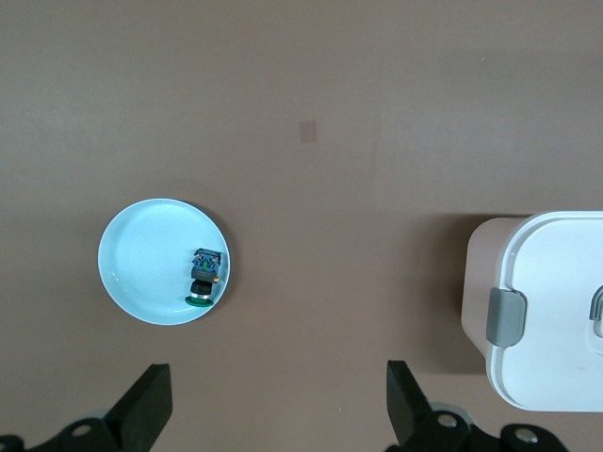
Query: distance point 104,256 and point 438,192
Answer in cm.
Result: 48.9 cm.
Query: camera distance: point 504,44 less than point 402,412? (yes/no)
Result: No.
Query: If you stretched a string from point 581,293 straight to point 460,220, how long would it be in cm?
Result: 18.1 cm.
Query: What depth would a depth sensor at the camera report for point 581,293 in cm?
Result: 39.6 cm.
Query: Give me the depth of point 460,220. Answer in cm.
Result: 53.9 cm.
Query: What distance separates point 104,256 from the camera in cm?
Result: 51.4 cm.
